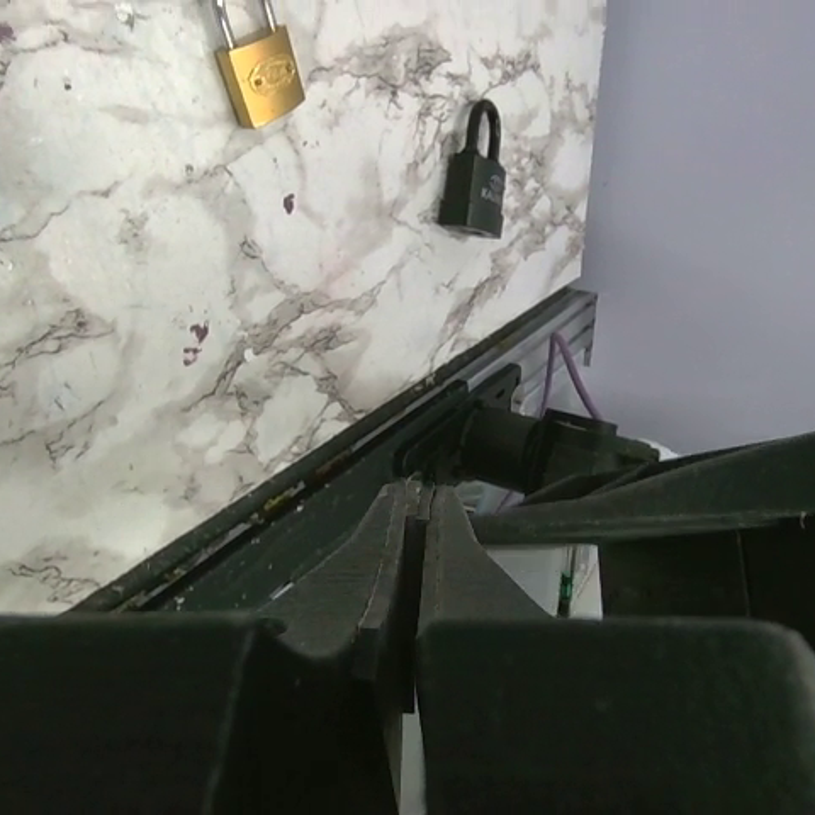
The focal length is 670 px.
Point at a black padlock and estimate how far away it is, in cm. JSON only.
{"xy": [476, 170], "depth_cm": 43.8}
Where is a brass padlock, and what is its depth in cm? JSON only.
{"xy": [260, 68], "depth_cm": 27.7}
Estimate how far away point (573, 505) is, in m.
0.17
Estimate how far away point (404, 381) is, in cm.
46.5
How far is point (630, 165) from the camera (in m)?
0.70
